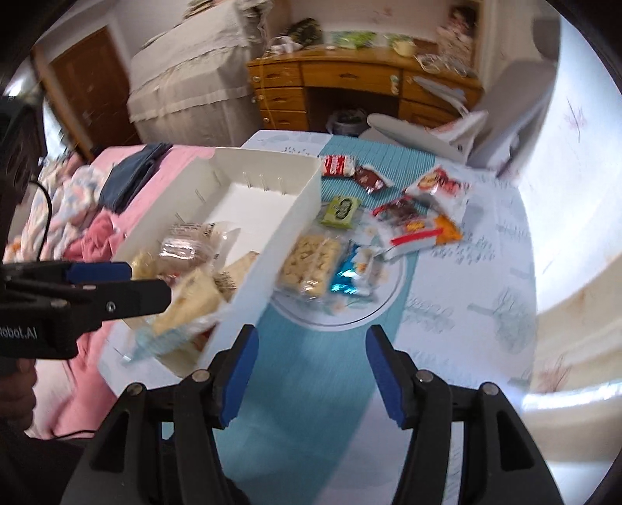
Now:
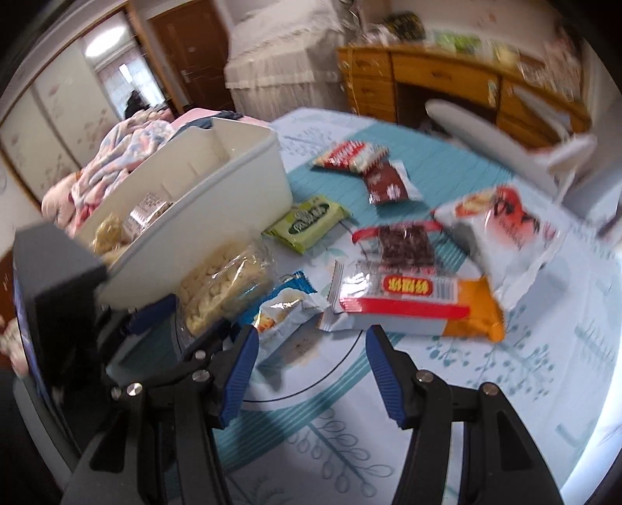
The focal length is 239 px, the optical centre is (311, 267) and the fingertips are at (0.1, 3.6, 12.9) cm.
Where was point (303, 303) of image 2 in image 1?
[373, 250]
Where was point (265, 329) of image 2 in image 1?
[363, 270]
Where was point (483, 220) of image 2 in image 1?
[435, 189]
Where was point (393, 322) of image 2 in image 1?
[414, 244]
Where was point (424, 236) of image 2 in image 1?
[409, 203]
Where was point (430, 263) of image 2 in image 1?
[418, 214]
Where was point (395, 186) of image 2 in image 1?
[379, 181]
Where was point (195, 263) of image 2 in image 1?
[288, 254]
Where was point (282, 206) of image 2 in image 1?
[318, 206]
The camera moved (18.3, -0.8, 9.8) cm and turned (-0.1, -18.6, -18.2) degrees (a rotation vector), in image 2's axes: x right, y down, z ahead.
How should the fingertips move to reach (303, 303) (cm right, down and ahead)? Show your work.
In image 1: (373, 250)
Lens distortion: small
With the camera's turn undone = (373, 250) rotated by (0.1, 18.6, 18.2) degrees = (468, 284)
Disparity in x = 468 - 303 = 165 px
Pixels from centre = 468 - 311 = 157 px
Depth = (focal length * move right - pixels from centre * move ahead) / disparity = (239 * 18.3 - 157 * 9.8) / 165 = (4373.7 - 1538.6) / 165 = 2835.1 / 165 = 17.2 cm
Right of the camera = (x - centre x) * depth / focal length = (303 - 311) * 17.2 / 239 = -0.6 cm
Down from the camera = (y - centre y) * depth / focal length = (303 - 267) * 17.2 / 239 = 2.6 cm
Offset = (right, down, depth) - fingertips = (-0.6, 2.6, 17.2) - (0.1, 3.6, 12.9) = (-0.7, -1.0, 4.3) cm
Between the fingers? no
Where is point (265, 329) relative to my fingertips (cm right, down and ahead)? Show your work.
In image 1: (363, 270)
Lens distortion: small
With the camera's turn undone = (363, 270) rotated by (0.1, 18.6, 18.2) degrees = (448, 302)
Disparity in x = 448 - 265 = 183 px
Pixels from centre = 448 - 311 = 137 px
Depth = (focal length * move right - pixels from centre * move ahead) / disparity = (239 * 18.3 - 137 * 9.8) / 183 = (4373.7 - 1342.6) / 183 = 3031.1 / 183 = 16.6 cm
Right of the camera: about -3.4 cm
Down from the camera: about 4.5 cm
Offset = (right, down, depth) - fingertips = (-3.4, 4.5, 16.6) - (0.1, 3.6, 12.9) = (-3.5, 0.9, 3.7) cm
Between the fingers? no
